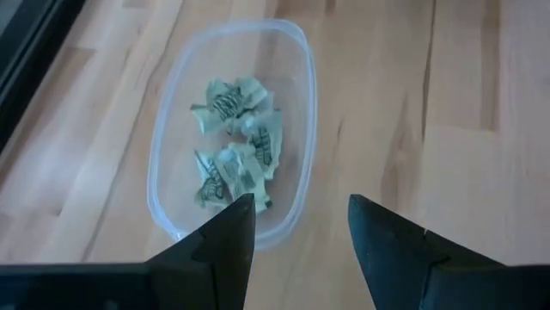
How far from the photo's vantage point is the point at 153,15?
28.0 centimetres

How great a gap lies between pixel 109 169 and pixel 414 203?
0.232m

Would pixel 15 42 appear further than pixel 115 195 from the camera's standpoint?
Yes

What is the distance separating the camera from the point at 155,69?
255 millimetres

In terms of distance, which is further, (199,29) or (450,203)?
(199,29)

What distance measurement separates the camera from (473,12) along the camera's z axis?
20.8cm

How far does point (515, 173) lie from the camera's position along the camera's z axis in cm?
16.7

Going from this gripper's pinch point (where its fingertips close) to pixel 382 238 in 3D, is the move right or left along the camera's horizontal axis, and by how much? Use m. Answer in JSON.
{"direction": "right", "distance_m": 0.019}

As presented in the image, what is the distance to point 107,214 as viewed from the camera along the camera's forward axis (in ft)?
0.704

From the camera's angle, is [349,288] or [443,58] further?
[443,58]

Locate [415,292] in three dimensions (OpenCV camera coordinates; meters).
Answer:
(0.032, 0.031, 0.063)

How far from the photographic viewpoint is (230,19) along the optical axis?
257 millimetres

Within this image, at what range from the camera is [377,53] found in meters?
0.214

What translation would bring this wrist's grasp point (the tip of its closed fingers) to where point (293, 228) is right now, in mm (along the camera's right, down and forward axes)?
(0, 27, 73)

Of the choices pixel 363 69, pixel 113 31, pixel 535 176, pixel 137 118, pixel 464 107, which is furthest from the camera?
pixel 113 31

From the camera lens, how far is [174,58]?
25.5 cm

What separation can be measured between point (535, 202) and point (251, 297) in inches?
7.00

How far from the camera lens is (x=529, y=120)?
175mm

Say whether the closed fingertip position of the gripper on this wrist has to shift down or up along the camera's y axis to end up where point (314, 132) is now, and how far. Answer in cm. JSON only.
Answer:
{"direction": "up", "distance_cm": 3.8}

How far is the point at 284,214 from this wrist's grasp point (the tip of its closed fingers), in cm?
8.0

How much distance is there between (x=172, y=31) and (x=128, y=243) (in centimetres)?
19.6

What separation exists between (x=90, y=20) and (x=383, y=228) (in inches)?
14.23

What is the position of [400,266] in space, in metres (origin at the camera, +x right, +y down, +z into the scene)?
(0.031, 0.027, 0.069)

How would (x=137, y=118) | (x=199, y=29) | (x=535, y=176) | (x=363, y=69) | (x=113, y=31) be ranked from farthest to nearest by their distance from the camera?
(x=113, y=31)
(x=199, y=29)
(x=137, y=118)
(x=363, y=69)
(x=535, y=176)

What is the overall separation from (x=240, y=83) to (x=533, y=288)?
0.673ft

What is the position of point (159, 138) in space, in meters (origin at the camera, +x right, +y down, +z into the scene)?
(-0.097, -0.016, 0.229)

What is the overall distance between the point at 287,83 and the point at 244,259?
0.164 m
